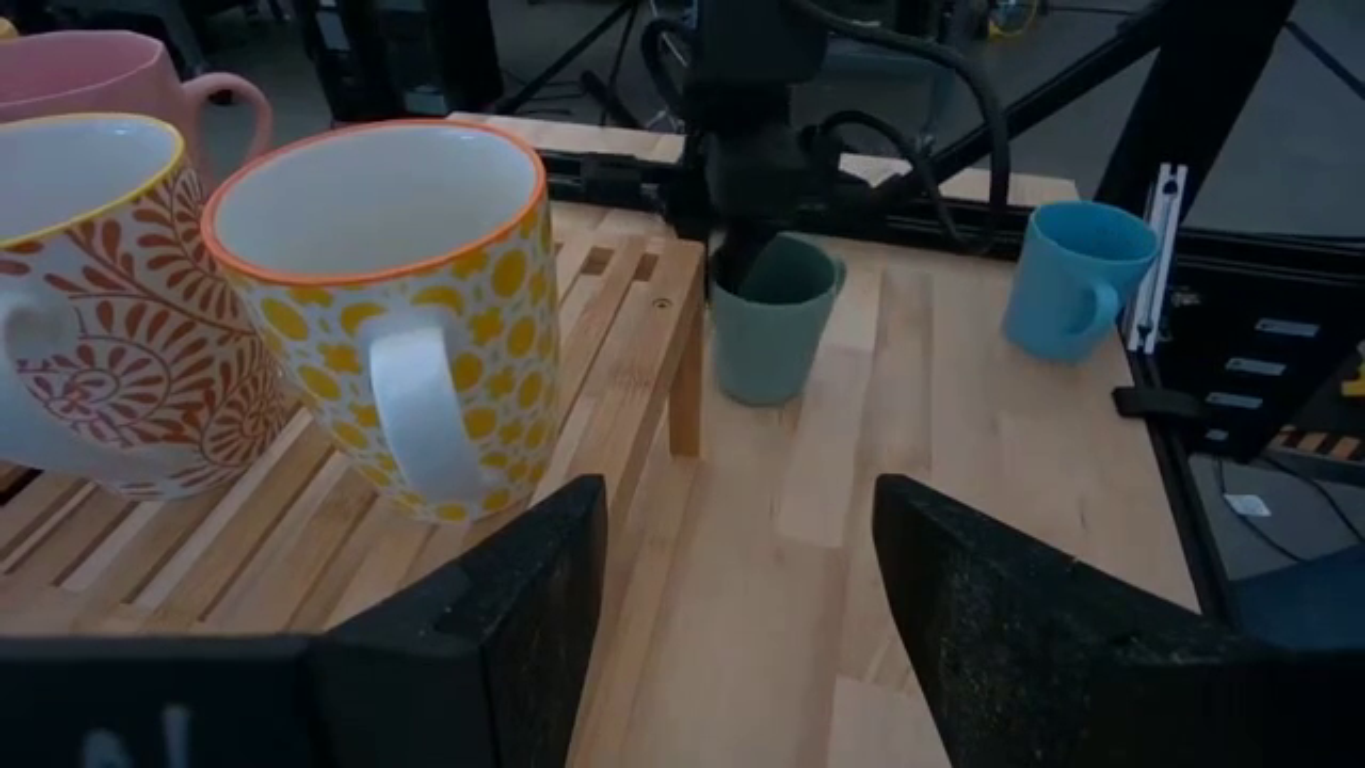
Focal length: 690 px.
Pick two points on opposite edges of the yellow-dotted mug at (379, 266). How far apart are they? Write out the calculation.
Actual size: about 11.7 cm
Edges: (365, 124), (405, 506)
Size in pixels = sqrt((405 - 365)^2 + (506 - 124)^2) = 384 px
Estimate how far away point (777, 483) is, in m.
0.454
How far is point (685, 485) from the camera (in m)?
0.451
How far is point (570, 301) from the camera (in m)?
0.319
